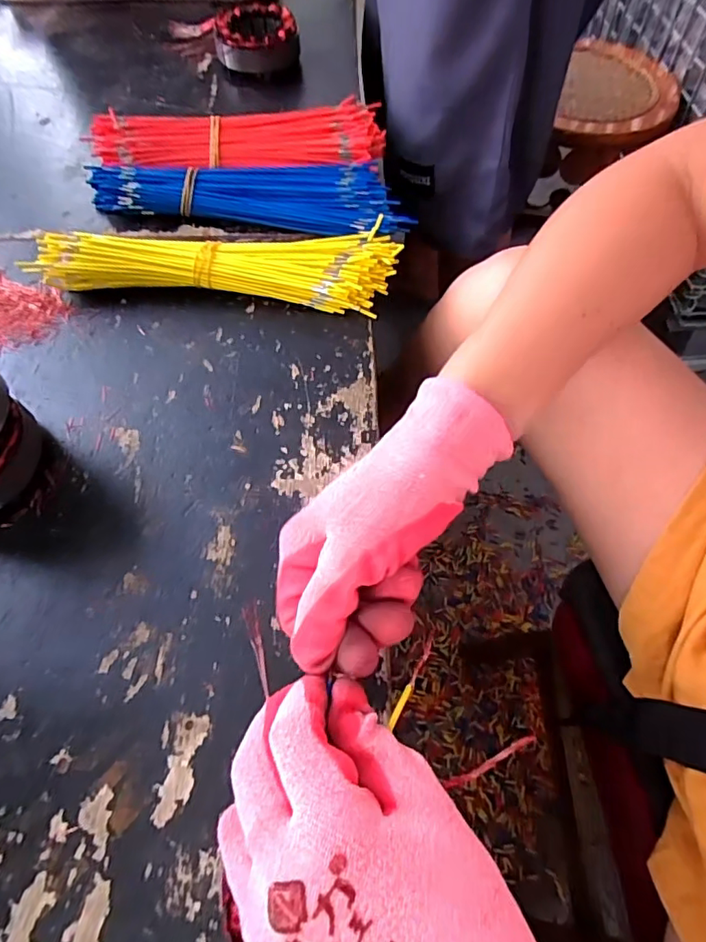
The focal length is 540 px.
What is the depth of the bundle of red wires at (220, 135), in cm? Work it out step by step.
Opposite edges: (91, 142), (380, 129)
Actual span: about 26.2 cm
Apparent span = sqrt((380 - 91)^2 + (142 - 129)^2) = 289 px
Distance = focal length * actual span / apparent span = 540 * 26.2 / 289 = 49.0 cm
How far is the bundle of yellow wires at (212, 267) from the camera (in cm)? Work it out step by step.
Opposite edges: (23, 269), (395, 267)
Actual span: about 28.4 cm
Apparent span = sqrt((395 - 23)^2 + (269 - 267)^2) = 372 px
Distance = focal length * actual span / apparent span = 540 * 28.4 / 372 = 41.2 cm
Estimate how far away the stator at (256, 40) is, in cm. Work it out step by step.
Opposite edges: (213, 38), (299, 38)
Actual span: about 9.3 cm
Apparent span = 299 - 213 = 86 px
Distance = focal length * actual span / apparent span = 540 * 9.3 / 86 = 58.4 cm
